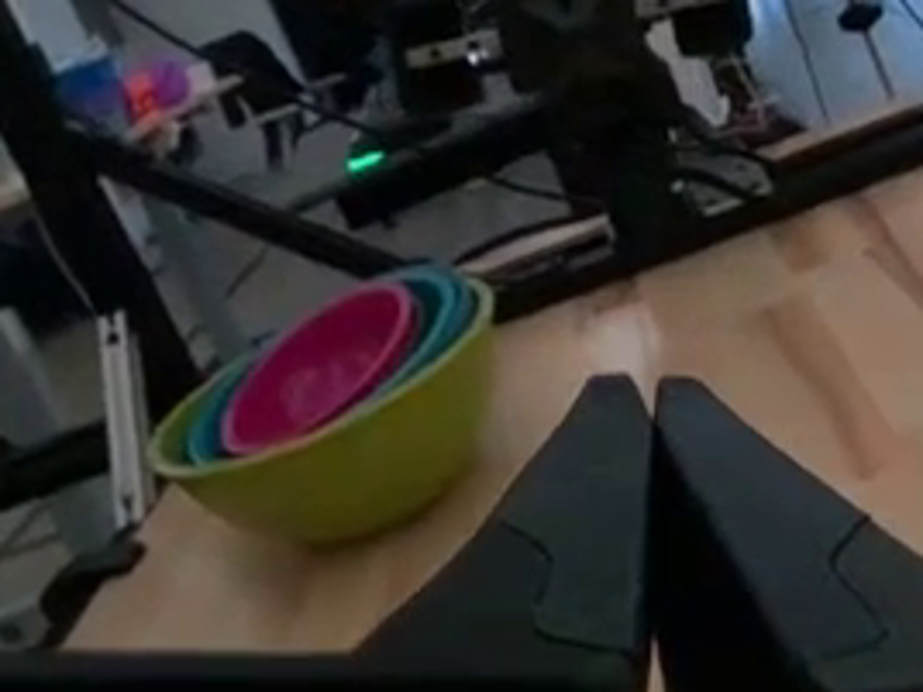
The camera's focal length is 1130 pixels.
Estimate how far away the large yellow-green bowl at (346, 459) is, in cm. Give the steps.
Actual size ≈ 14.6 cm
Edges: (194, 497), (490, 382)
Apparent size = √((490 − 194)² + (497 − 382)²) = 318 px
Distance from the camera = focal length × actual size ÷ apparent size = 1130 × 14.6 ÷ 318 = 51.9 cm
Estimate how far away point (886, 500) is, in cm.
42.1
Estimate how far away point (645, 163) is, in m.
0.751
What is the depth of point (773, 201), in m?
0.750
